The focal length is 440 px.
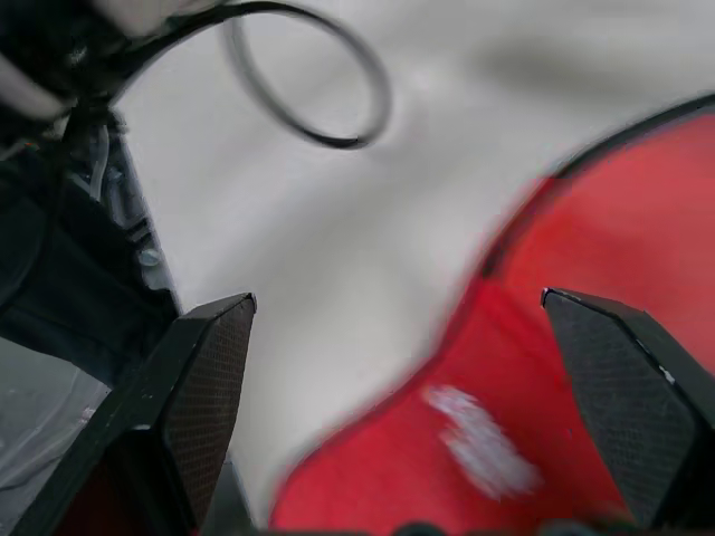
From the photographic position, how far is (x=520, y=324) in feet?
0.548

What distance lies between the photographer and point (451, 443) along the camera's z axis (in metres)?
0.161

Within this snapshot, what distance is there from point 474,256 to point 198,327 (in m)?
0.152

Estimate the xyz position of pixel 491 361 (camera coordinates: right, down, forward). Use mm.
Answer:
(53, 35, 167)

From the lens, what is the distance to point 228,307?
0.089 m

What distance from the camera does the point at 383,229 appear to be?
9.25 inches

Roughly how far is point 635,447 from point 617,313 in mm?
23

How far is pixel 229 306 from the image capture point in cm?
8.9

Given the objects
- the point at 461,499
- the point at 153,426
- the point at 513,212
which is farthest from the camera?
the point at 513,212

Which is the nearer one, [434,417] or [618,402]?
[618,402]

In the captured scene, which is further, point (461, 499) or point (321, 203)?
point (321, 203)

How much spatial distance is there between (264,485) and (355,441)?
49 millimetres

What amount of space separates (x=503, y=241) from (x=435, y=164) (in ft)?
0.233

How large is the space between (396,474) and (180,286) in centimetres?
18.9

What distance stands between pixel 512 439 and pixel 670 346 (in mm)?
93

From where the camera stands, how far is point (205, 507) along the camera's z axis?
0.071 meters

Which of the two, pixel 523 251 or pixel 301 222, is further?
pixel 301 222

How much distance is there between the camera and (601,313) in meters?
0.081

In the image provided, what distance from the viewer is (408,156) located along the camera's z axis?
0.832 ft

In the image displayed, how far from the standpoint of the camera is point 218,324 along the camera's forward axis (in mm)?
80

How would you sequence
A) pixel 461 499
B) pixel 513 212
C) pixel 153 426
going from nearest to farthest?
pixel 153 426
pixel 461 499
pixel 513 212

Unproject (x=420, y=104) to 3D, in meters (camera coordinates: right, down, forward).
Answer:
(0.043, -0.101, 0.272)

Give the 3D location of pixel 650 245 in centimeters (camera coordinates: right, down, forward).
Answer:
(11.1, -0.9, 16.2)
